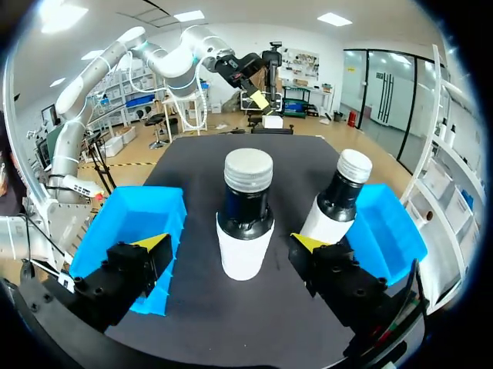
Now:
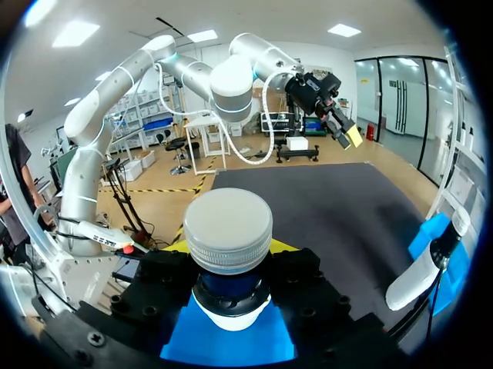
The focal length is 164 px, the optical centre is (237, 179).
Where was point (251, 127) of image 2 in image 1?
[231, 105]
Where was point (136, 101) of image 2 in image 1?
[120, 79]
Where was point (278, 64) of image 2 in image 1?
[209, 50]
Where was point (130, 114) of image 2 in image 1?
[114, 92]
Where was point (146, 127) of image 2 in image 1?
[129, 104]
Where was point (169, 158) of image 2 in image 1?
[148, 134]
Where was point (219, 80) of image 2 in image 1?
[166, 65]
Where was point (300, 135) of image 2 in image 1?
[276, 114]
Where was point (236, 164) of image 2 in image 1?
hidden
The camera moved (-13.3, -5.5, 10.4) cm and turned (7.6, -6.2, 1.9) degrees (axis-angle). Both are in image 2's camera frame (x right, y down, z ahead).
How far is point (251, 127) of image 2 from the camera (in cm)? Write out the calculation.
Same point in image 1: (231, 105)
Lens distortion: too large to triangulate
Depth ~ 395.9 cm
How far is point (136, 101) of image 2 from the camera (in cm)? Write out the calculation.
Same point in image 1: (120, 79)
Lens distortion: too large to triangulate
Depth ~ 347.2 cm
